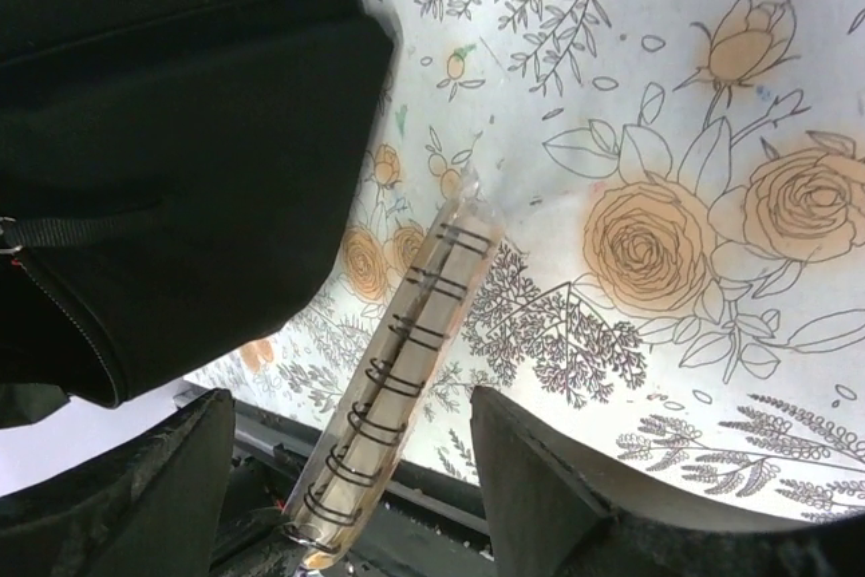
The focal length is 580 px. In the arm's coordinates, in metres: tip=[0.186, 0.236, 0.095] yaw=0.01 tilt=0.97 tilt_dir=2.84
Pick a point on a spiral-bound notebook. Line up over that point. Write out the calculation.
Spiral-bound notebook: pixel (355, 458)
Spot straight below the gripper: (573, 290)
Gap right in the image ≈ 0.008 m (as if seen from straight overhead; perspective puts the point's pixel left of the landing spot)
Gap up in the image ≈ -0.012 m
Image right, in the arm's axes = (cos(yaw), sin(yaw)) = (cos(0.01), sin(0.01)) = (1.000, 0.010)
Image up, in the arm's axes = (-sin(yaw), cos(yaw)) = (-0.010, 1.000)
Move = gap right × image right + gap up × image up = 0.008 × (1.000, 0.010) + (-0.012) × (-0.010, 1.000) = (0.008, -0.012) m
Target = tip + move = (0.186, 0.236) + (0.008, -0.012) = (0.194, 0.224) m
Length of the move = √(0.008² + (-0.012)²) = 0.014 m
Lined up already (within 0.02 m)? 0.014 < 0.02, so yes
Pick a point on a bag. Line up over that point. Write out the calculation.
Bag: pixel (71, 168)
Spot straight below the gripper: (573, 290)
Gap right in the image ≈ -0.089 m
Gap up in the image ≈ 0.044 m
Image right, in the arm's axes = (cos(yaw), sin(yaw)) = (cos(0.01), sin(0.01)) = (1.000, 0.010)
Image up, in the arm's axes = (-sin(yaw), cos(yaw)) = (-0.010, 1.000)
Move = gap right × image right + gap up × image up = -0.089 × (1.000, 0.010) + 0.044 × (-0.010, 1.000) = (-0.089, 0.043) m
Target = tip + move = (0.186, 0.236) + (-0.089, 0.043) = (0.097, 0.279) m
Length of the move = √((-0.089)² + 0.043²) = 0.099 m
Lined up already (within 0.02 m)? 0.099 ≥ 0.02, so no
